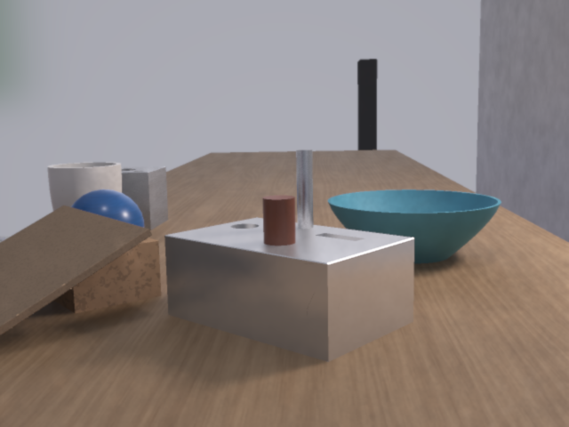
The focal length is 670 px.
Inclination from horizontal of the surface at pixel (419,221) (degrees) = 62
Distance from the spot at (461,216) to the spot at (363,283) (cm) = 19
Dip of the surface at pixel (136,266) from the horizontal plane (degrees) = 90
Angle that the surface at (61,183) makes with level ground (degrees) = 88
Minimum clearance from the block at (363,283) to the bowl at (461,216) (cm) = 9
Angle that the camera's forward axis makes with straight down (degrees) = 81
